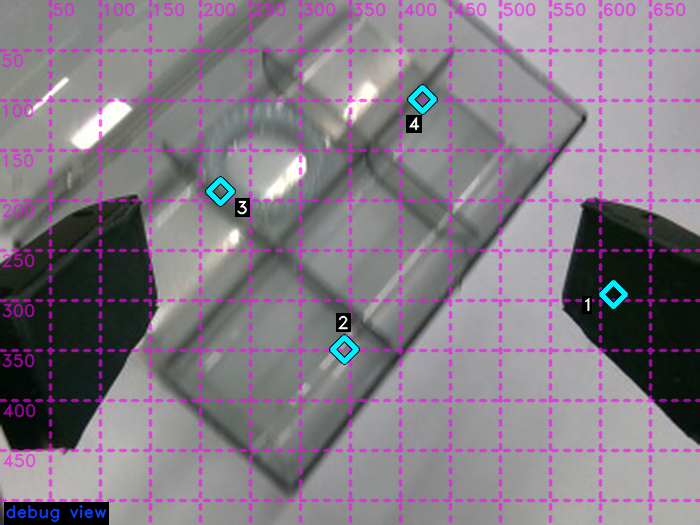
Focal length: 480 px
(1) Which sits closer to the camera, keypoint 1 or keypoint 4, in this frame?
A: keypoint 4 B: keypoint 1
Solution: B
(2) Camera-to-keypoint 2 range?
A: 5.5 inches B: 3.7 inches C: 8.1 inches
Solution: C
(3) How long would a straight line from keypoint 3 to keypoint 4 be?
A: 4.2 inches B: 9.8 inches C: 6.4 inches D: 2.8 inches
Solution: A
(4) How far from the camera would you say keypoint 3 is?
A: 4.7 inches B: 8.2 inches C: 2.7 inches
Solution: B
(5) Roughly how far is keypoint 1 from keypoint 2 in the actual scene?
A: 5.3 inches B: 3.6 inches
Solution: A
